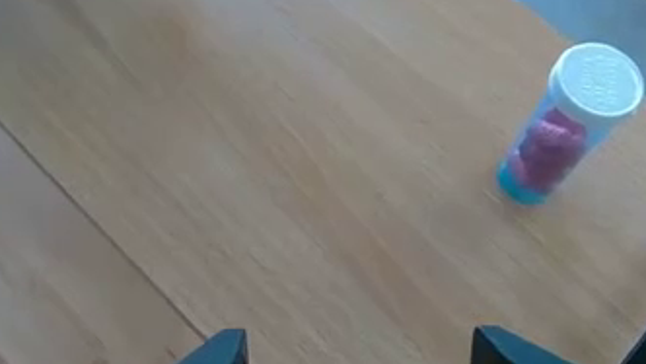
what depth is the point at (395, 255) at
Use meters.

about 0.227 meters

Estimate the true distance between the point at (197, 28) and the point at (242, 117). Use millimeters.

about 51 millimeters

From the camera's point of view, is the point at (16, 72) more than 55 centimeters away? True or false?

false

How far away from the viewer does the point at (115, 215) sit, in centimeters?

about 22.6 centimeters

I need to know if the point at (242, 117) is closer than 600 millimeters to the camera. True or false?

true

